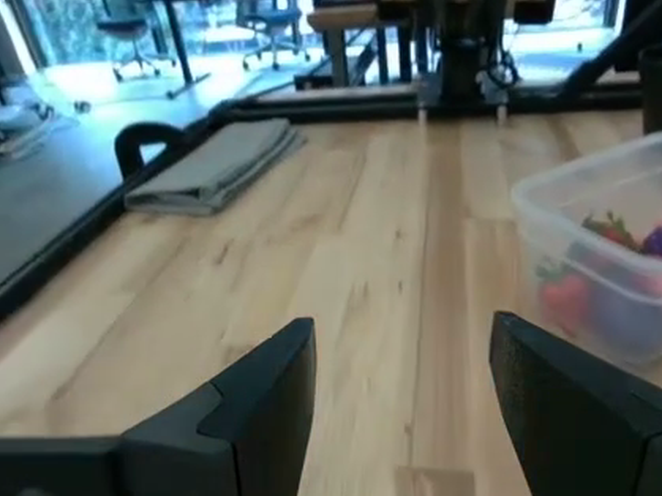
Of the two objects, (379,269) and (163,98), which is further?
(163,98)

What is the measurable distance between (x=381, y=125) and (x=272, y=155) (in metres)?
0.170

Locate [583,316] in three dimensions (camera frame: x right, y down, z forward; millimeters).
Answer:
(152, 41, 300)

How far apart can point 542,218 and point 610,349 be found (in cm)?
8.9

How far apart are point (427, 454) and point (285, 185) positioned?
0.376 metres

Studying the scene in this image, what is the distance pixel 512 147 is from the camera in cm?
59.8

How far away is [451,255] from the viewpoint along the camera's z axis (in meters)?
0.416

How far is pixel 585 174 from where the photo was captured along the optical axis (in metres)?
0.337

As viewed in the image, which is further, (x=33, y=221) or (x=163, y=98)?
(x=163, y=98)

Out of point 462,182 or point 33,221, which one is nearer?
point 462,182

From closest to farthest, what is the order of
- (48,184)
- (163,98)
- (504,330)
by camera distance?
(504,330) → (48,184) → (163,98)

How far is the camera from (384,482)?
25.1cm

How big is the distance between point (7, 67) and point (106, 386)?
4.949m

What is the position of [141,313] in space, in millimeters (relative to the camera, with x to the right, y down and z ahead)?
(-145, 50, 399)

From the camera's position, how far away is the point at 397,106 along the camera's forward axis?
732mm

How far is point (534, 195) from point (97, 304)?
34.1 centimetres

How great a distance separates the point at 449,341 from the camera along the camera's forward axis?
1.084 ft

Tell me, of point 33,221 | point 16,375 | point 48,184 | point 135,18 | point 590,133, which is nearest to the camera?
point 16,375

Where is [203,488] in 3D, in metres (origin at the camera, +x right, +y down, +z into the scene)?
(-0.013, 0.024, 0.051)

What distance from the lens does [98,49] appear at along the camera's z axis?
4750mm

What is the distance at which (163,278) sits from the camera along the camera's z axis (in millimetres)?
439

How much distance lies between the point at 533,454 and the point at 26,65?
5.340m

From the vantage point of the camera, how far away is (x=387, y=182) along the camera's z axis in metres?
0.554
